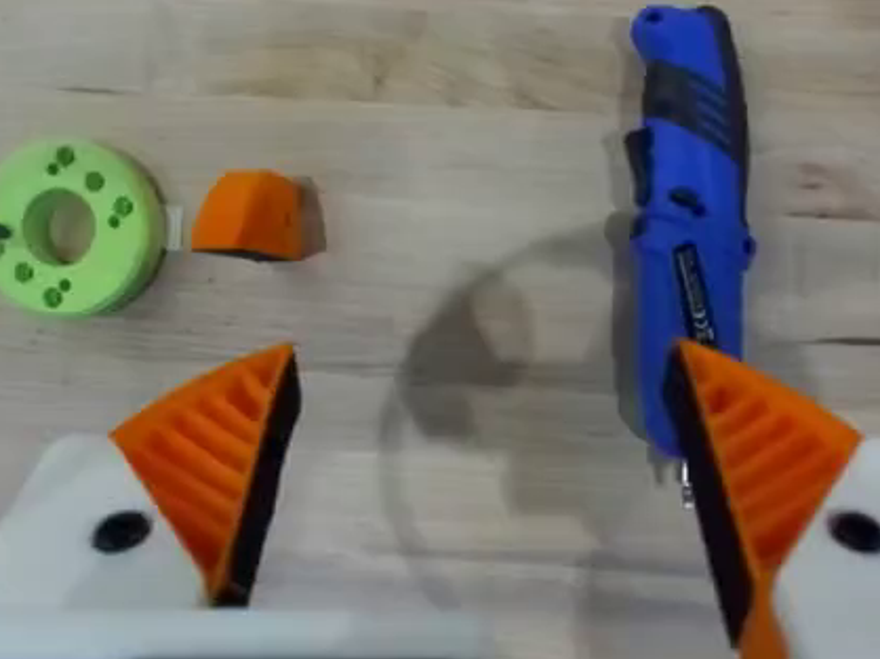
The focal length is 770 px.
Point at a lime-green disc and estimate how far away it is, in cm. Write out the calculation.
Location: (55, 167)
Endpoints: (70, 140), (70, 314)
Span in the image = 314 − 140 = 174 px
Actual span ≈ 8.5 cm
Distance from the camera = focal length × actual span / span in the image = 770 × 8.5 / 174 = 37.6 cm
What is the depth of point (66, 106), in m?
0.395
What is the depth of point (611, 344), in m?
0.381
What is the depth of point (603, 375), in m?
0.382
